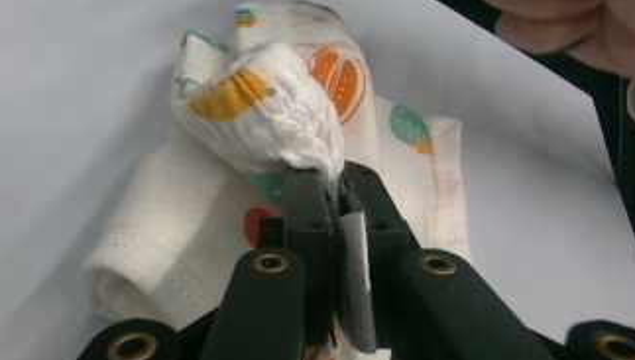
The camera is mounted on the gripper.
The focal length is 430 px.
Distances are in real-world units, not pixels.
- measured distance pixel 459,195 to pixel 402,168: 3.2cm
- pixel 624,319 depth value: 20.9cm
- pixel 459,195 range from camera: 20.8cm
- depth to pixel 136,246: 8.4cm
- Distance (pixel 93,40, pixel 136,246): 11.6cm
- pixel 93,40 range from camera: 16.1cm
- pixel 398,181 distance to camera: 19.4cm
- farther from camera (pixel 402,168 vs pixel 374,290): pixel 402,168
